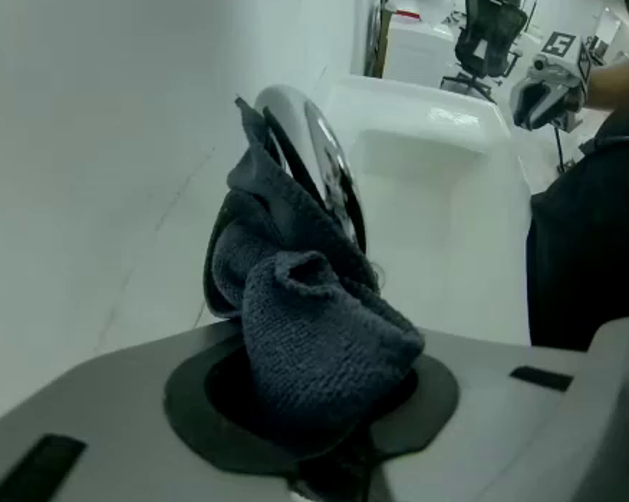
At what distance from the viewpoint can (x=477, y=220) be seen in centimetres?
44.2

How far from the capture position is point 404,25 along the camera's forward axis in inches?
20.81

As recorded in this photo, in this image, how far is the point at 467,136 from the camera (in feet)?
1.40

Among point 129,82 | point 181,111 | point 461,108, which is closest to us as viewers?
point 129,82

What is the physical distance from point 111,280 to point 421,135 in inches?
23.37

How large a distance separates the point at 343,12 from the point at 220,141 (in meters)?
0.71

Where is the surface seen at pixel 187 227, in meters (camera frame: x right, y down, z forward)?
(-0.130, -0.020, 0.201)

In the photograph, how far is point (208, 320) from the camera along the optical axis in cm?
28.9

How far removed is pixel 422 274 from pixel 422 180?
246mm

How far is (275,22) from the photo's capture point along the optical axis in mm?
188

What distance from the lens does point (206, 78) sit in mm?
144

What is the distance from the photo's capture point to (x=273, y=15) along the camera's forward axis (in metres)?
0.18

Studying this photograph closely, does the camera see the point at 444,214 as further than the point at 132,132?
Yes

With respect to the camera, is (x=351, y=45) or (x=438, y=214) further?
(x=351, y=45)

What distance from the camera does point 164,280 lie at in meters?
0.19

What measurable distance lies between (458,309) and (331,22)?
765 mm

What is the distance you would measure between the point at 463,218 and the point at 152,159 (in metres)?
0.60

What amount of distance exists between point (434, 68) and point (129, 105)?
3.464 feet

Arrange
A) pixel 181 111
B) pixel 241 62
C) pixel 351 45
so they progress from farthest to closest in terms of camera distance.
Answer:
pixel 351 45, pixel 241 62, pixel 181 111

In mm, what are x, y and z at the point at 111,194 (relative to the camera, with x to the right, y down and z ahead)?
(-140, -32, 111)

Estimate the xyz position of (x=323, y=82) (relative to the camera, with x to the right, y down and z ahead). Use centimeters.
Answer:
(2.8, -43.6, 45.4)

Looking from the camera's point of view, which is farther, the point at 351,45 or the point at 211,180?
the point at 351,45

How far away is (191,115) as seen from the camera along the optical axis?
150mm
